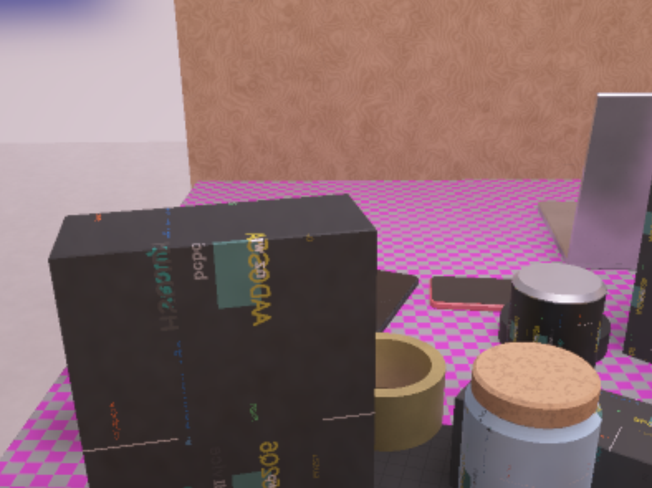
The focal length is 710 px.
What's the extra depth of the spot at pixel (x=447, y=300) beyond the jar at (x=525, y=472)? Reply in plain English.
About 0.392 meters further away.

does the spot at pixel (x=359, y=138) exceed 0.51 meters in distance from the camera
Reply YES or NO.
YES

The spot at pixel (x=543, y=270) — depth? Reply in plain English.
Approximately 0.537 meters.

